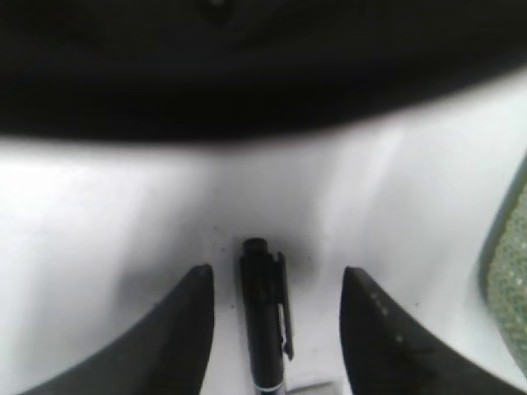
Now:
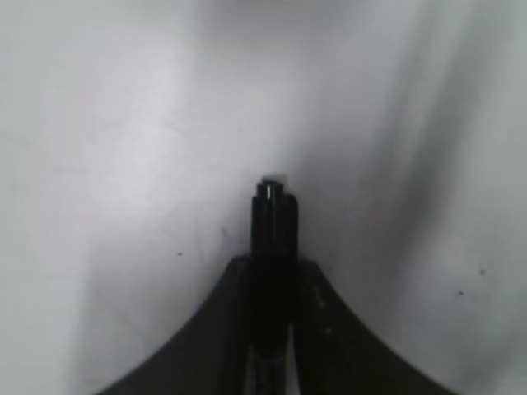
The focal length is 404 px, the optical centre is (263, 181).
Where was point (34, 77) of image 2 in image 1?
[4, 145]
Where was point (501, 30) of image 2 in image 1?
[446, 108]
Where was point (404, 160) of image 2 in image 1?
[361, 214]
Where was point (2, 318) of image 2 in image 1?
out of view
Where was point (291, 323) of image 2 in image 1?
moved
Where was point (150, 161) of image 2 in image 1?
[130, 223]
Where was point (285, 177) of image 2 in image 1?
[259, 232]
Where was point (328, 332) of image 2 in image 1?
on the gripper
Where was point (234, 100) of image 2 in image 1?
[214, 166]
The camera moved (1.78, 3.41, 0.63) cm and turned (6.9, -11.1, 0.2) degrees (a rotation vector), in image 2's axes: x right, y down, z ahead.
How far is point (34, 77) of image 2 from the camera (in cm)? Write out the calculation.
Same point in image 1: (4, 145)
Lens distortion: small
Corrected for the turn = (4, 145) rotated by (-6.9, 11.1, -0.2) degrees = (104, 196)
Disparity in y = 196 - 77 = 119 px
Pixels from centre = 196 - 181 = 15 px
Depth = (focal length × move down - pixels from centre × move ahead) / disparity = (404 × 3.41 - 15 × 0.63) / 119 = (1377.64 - 9.45) / 119 = 1368.19 / 119 = 11.5 cm
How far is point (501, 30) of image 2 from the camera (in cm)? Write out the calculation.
Same point in image 1: (446, 108)
Lens distortion: small
Corrected for the turn = (446, 108) rotated by (-6.9, 11.1, -0.2) degrees = (547, 151)
Disparity in y = 151 - 30 = 121 px
Pixels from centre = 151 - 181 = -30 px
Depth = (focal length × move down - pixels from centre × move ahead) / disparity = (404 × 3.41 - (-30) × 0.63) / 121 = (1377.64 - (-18.9)) / 121 = 1396.54 / 121 = 11.5 cm
